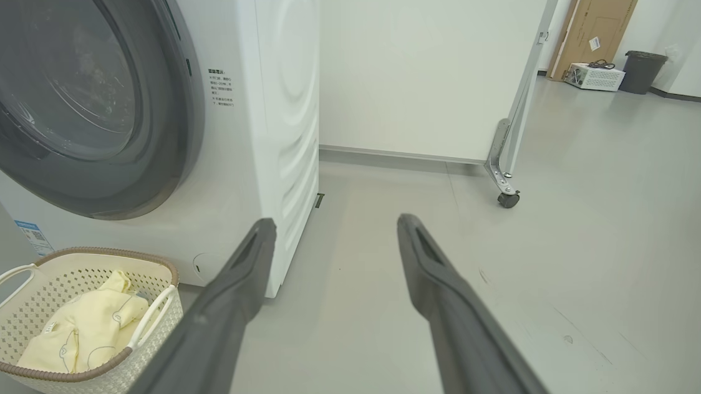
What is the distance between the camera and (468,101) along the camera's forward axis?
100.3 centimetres

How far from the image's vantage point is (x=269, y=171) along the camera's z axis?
501 mm

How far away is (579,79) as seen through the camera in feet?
8.04

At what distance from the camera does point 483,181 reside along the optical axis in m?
1.13

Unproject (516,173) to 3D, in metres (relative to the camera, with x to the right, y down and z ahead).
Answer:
(0.624, -0.088, 1.191)

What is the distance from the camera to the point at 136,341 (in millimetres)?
410

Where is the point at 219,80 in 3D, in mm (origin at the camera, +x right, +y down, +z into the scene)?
(-165, -147, 380)

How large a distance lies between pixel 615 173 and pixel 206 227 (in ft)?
4.88

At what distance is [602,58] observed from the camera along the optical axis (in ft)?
8.36

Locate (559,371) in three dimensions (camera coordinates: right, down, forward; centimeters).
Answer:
(37.3, 31.2, 56.6)

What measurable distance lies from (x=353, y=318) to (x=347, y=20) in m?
0.80

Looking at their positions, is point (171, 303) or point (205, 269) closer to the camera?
point (171, 303)

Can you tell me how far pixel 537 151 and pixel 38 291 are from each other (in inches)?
65.26

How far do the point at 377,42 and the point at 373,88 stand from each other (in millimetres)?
140

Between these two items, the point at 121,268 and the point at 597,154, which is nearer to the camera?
the point at 121,268

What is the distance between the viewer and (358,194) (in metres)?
1.01

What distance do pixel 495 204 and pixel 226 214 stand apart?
0.84 meters

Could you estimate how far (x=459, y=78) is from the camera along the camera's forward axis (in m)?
0.96

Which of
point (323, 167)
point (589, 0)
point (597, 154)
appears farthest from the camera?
point (589, 0)

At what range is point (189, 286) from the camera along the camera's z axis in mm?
649

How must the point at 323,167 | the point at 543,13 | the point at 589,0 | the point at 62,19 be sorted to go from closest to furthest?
the point at 62,19
the point at 543,13
the point at 323,167
the point at 589,0

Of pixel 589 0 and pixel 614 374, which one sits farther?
pixel 589 0

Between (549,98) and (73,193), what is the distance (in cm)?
256.0
